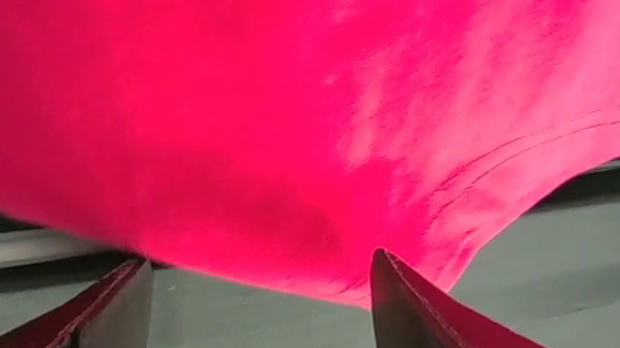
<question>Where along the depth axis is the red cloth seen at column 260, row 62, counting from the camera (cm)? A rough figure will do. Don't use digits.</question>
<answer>twelve centimetres</answer>
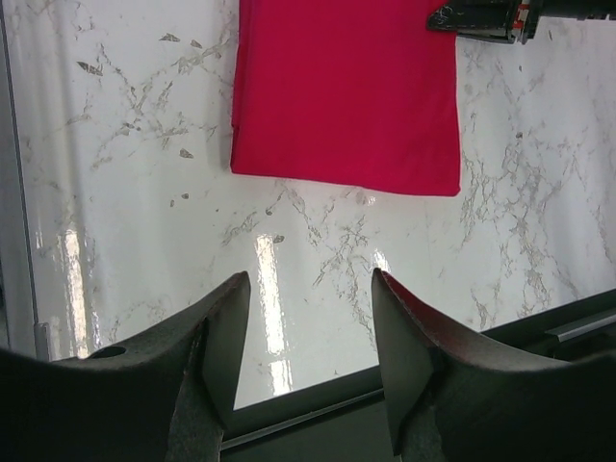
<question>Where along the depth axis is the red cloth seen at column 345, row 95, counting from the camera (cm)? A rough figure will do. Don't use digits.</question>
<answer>thirty-four centimetres</answer>
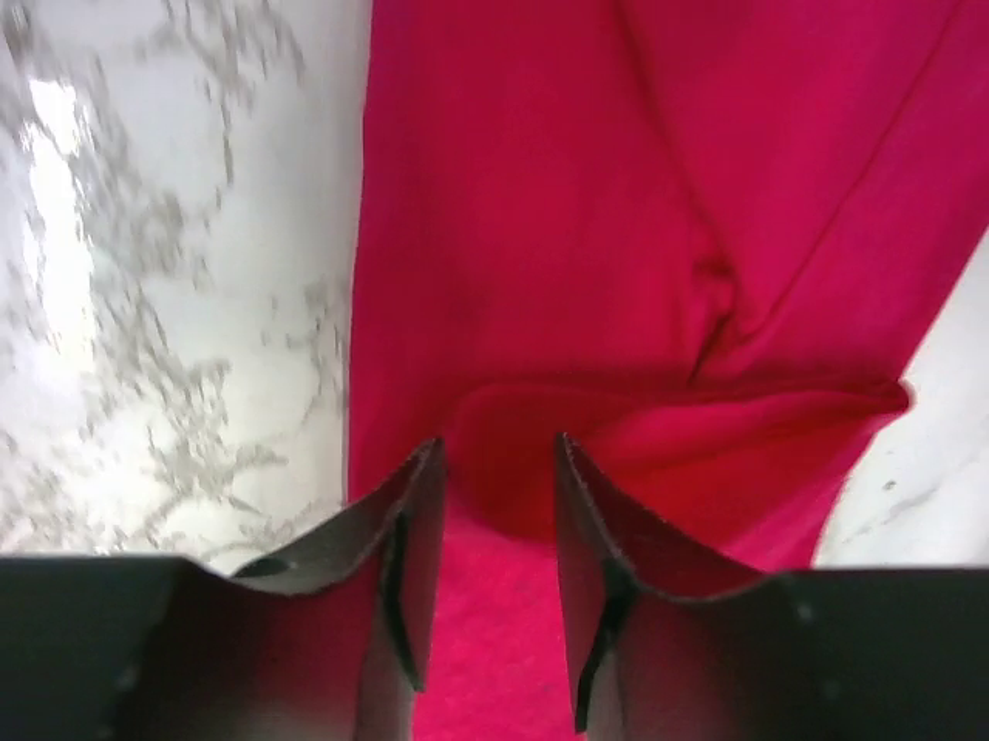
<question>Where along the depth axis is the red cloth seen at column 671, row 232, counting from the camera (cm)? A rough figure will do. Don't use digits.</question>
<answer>eighteen centimetres</answer>
